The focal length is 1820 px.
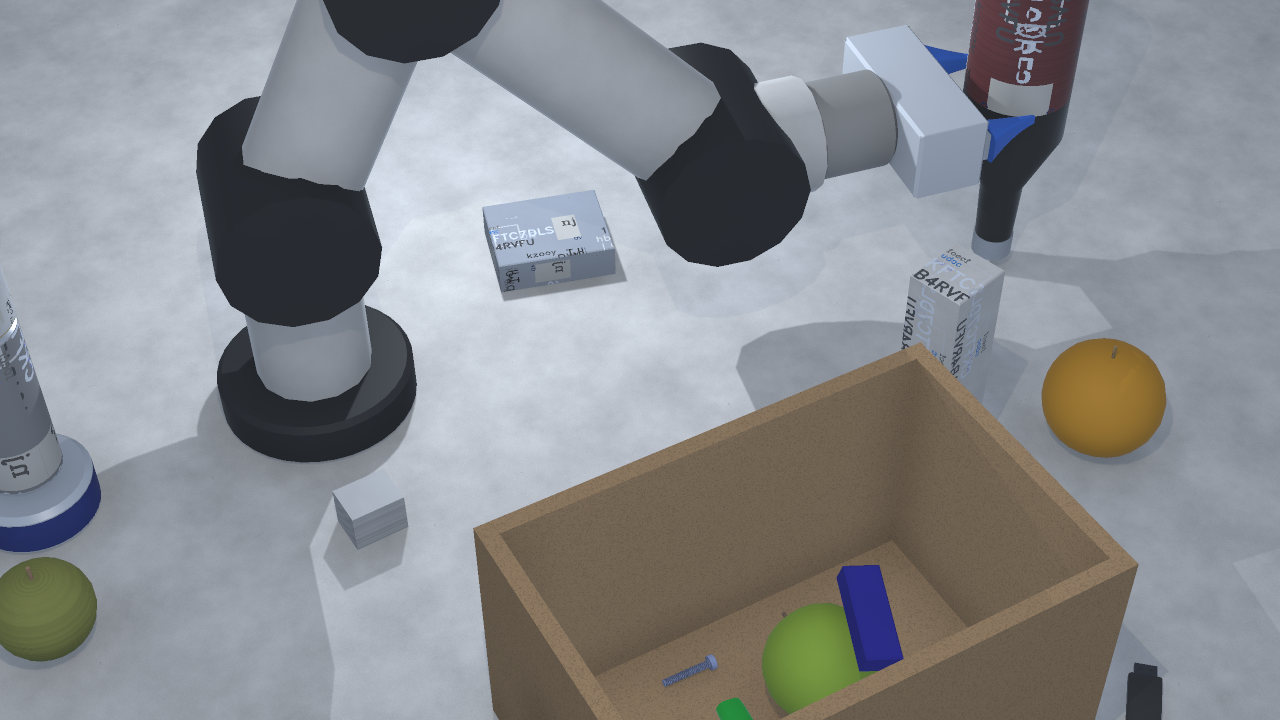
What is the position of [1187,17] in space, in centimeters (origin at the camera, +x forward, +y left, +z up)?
(165.9, -49.8, 31.2)

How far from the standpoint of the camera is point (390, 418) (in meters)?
1.28

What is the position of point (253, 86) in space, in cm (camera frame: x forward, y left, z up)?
(159.4, 33.8, 23.9)

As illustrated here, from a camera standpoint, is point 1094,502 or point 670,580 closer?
point 670,580

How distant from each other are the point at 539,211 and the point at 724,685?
0.45 meters

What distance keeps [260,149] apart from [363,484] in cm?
23.3

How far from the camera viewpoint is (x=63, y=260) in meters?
1.43

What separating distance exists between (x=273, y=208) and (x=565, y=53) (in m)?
0.20

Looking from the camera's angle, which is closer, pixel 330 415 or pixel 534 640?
pixel 534 640

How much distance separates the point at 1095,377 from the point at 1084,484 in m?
0.08

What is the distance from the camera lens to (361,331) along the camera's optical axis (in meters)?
1.26

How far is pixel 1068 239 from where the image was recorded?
4.712ft

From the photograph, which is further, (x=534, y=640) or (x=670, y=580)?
(x=670, y=580)

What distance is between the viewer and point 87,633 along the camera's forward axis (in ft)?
3.74

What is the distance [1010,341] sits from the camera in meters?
1.35

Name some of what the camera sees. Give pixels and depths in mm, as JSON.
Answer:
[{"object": "bottle", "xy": [1017, 83], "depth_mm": 1260}]

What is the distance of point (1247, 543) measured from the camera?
121.0 centimetres

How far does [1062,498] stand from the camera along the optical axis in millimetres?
1014
